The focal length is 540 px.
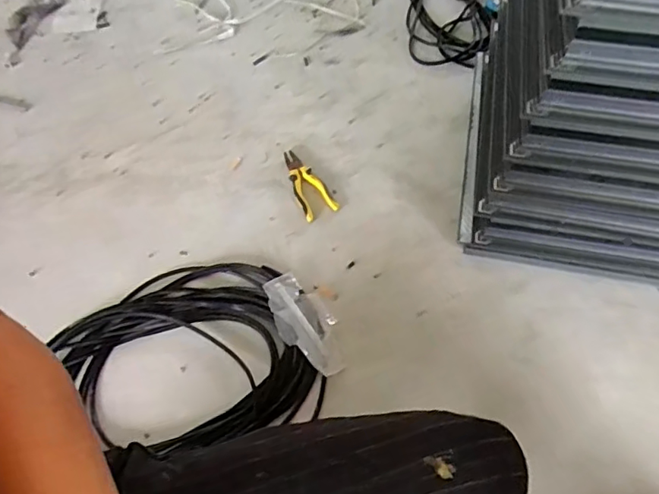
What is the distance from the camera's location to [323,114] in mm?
1281

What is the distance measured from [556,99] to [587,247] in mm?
362

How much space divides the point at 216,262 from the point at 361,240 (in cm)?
28.8

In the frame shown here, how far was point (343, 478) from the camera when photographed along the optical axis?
373 millimetres

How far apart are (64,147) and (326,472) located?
106.5 cm

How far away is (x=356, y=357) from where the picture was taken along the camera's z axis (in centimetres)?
95.5

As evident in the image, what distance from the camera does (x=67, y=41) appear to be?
1334mm

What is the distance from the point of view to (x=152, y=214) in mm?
1099

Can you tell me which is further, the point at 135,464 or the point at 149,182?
the point at 149,182

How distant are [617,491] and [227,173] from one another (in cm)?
91.1

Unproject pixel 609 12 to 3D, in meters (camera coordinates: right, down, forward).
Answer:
(0.308, -0.258, 0.591)

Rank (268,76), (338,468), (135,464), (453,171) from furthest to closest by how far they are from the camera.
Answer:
(268,76) > (453,171) > (135,464) > (338,468)

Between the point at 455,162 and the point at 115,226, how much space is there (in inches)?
27.80

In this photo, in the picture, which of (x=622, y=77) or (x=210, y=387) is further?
(x=210, y=387)

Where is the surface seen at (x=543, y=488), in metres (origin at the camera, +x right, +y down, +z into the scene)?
(0.330, 0.372, 0.833)

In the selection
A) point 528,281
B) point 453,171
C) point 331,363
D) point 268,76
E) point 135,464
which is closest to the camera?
point 135,464

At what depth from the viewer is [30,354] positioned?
313 mm

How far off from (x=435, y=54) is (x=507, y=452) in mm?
1164

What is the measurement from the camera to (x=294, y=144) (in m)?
1.217

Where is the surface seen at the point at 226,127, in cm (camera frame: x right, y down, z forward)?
(-23.4, -27.1, 122.8)

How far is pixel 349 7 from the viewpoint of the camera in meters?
1.453

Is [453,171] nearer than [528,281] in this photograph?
No

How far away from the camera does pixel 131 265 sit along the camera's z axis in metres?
1.047
